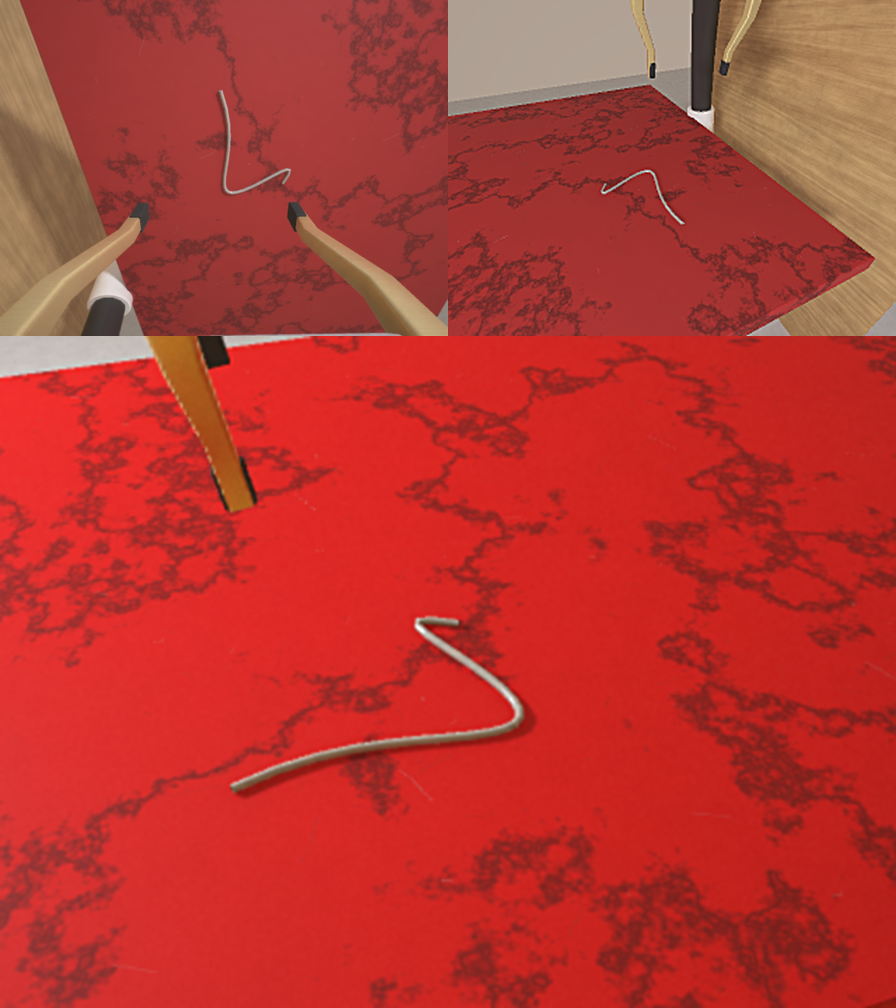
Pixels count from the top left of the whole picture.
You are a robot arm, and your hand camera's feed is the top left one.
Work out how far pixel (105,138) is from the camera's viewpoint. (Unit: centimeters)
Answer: 38.4 cm
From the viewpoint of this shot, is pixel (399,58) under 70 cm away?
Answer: yes
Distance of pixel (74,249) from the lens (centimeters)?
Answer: 80.1 cm
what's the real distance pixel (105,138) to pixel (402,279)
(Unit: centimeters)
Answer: 75.2 cm
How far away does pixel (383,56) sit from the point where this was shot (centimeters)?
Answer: 37.2 cm
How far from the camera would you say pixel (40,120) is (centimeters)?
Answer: 69.8 cm
